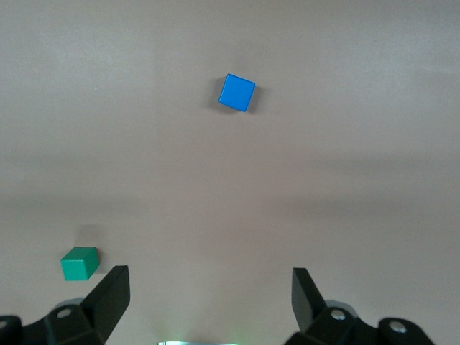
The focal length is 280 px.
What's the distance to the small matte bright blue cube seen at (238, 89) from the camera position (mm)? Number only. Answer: 461
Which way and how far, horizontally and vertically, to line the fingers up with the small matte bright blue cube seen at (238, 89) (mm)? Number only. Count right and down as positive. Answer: +26, -164
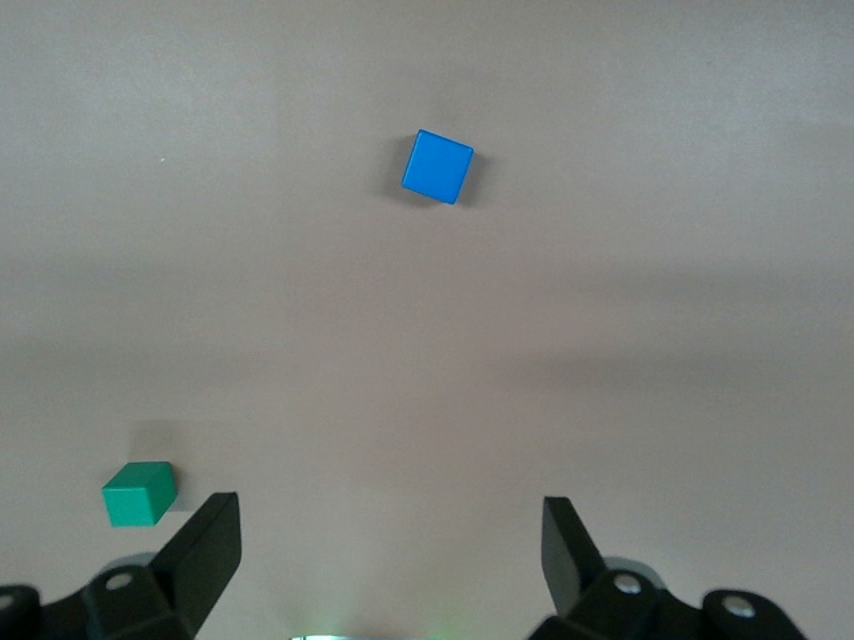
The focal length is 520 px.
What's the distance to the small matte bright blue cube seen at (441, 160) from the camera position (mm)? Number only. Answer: 436
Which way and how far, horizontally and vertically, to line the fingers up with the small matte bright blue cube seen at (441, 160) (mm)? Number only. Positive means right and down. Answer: +23, -164
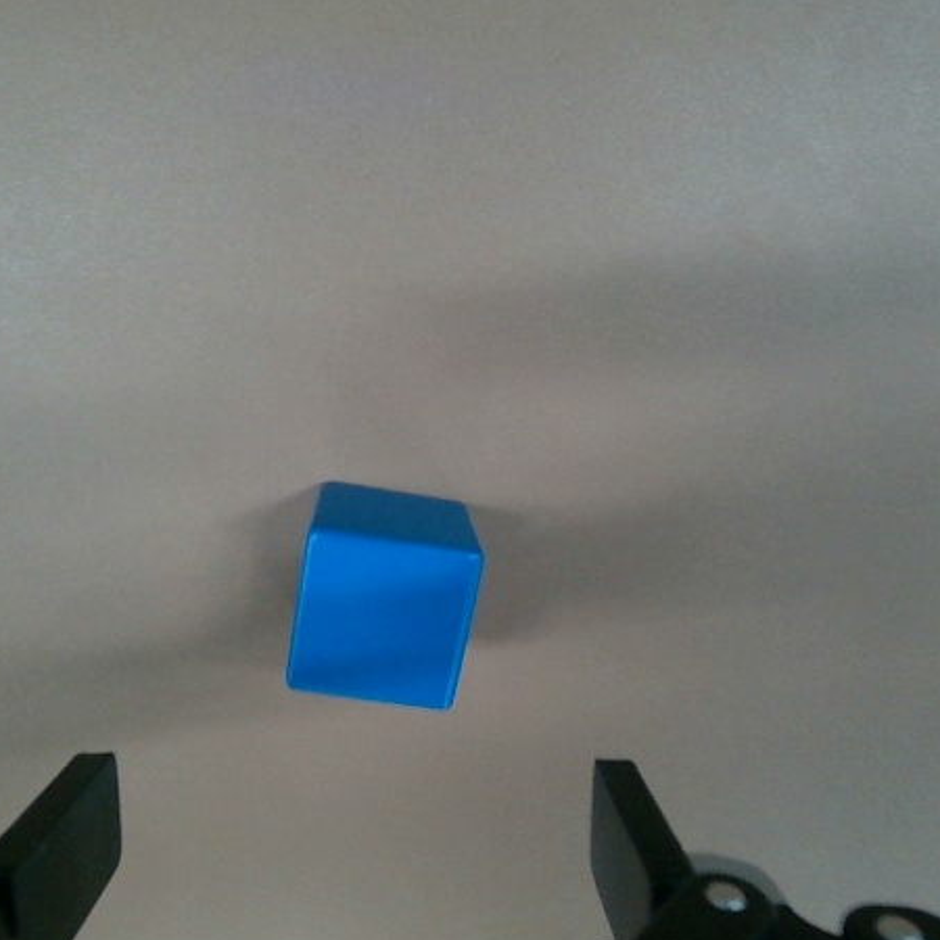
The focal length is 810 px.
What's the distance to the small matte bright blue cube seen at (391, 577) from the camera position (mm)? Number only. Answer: 225
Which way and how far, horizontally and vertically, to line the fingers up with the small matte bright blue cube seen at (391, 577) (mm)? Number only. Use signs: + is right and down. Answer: +4, -27
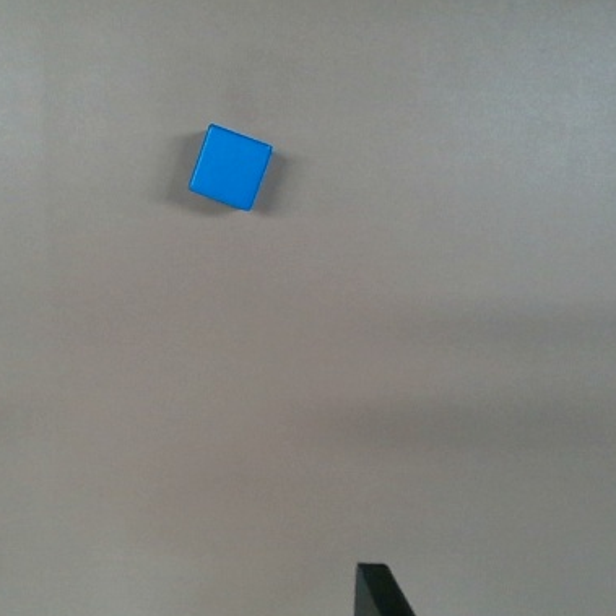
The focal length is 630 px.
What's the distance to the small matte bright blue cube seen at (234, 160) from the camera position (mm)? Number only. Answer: 460
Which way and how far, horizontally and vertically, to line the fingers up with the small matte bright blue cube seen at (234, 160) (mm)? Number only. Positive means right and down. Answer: +26, -163
